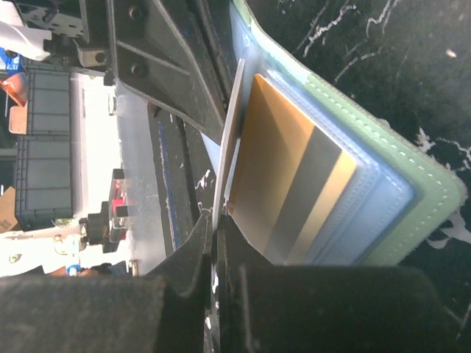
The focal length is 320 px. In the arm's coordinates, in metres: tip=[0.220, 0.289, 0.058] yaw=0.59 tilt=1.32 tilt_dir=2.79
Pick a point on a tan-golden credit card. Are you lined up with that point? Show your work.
Tan-golden credit card: pixel (294, 168)
Spot straight below the gripper: (250, 218)
Error right in the image ≈ 0.039 m
Error up in the image ≈ 0.023 m
Image right, in the arm's axes = (cos(yaw), sin(yaw)) = (cos(0.59), sin(0.59)) = (0.831, 0.556)
Image up, in the arm's axes = (-sin(yaw), cos(yaw)) = (-0.556, 0.831)
Move = error right × image right + error up × image up = 0.039 × (0.831, 0.556) + 0.023 × (-0.556, 0.831) = (0.020, 0.041) m
Target = tip + move = (0.220, 0.289) + (0.020, 0.041) = (0.240, 0.330) m
Distance to move = √(0.020² + 0.041²) = 0.046 m
Lined up (within 0.02 m)? 0.046 ≥ 0.02, so no
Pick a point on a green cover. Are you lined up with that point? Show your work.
Green cover: pixel (437, 185)
Spot straight below the gripper: (250, 218)
Error right in the image ≈ 0.086 m
Error up in the image ≈ 0.015 m
Image right, in the arm's axes = (cos(yaw), sin(yaw)) = (cos(0.59), sin(0.59)) = (0.831, 0.556)
Image up, in the arm's axes = (-sin(yaw), cos(yaw)) = (-0.556, 0.831)
Move = error right × image right + error up × image up = 0.086 × (0.831, 0.556) + 0.015 × (-0.556, 0.831) = (0.063, 0.060) m
Target = tip + move = (0.220, 0.289) + (0.063, 0.060) = (0.283, 0.349) m
Distance to move = √(0.063² + 0.060²) = 0.087 m
Lined up (within 0.02 m)? 0.087 ≥ 0.02, so no
